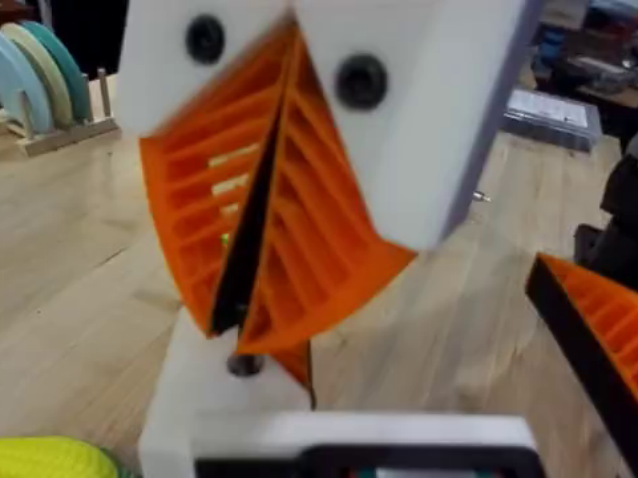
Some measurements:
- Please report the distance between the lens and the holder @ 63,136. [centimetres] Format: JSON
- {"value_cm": 54.9}
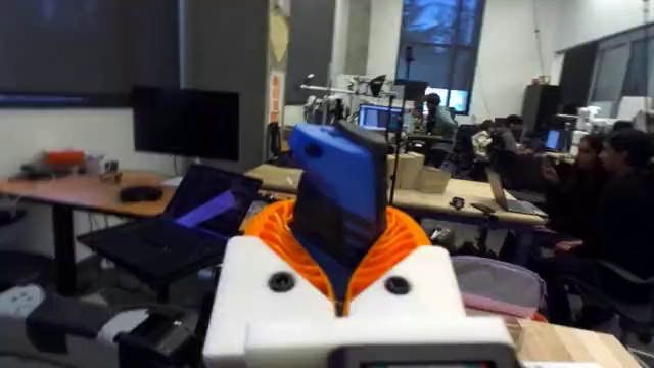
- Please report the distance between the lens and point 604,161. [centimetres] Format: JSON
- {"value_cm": 174.7}
